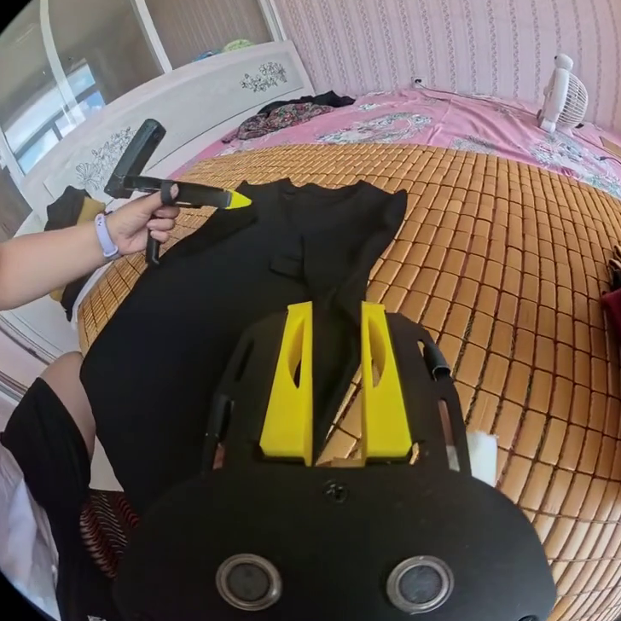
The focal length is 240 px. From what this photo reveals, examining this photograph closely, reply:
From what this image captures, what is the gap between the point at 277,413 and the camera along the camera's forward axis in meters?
0.069

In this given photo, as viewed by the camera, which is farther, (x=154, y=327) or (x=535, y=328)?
(x=154, y=327)

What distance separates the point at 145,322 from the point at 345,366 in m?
0.341

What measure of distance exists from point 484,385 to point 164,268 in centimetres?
53.2

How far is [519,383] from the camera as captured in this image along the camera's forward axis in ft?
0.517

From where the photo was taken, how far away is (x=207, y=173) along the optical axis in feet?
2.621

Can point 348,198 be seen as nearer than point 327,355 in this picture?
No

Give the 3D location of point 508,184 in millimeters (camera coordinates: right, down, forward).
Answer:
(353, -230, 301)

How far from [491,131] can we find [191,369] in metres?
0.898

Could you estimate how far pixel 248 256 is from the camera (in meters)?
0.368

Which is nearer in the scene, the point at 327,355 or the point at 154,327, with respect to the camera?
the point at 327,355

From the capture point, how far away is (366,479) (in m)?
0.046

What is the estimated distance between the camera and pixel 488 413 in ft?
0.517

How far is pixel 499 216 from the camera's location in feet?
0.871

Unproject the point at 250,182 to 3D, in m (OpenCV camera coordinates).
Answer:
(-0.164, -0.329, 0.567)

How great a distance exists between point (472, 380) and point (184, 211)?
73.6 cm

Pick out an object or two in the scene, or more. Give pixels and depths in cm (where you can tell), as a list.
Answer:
- black shirt (208, 313): 32.0 cm
- small fan (562, 95)

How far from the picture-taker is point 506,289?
20.8cm
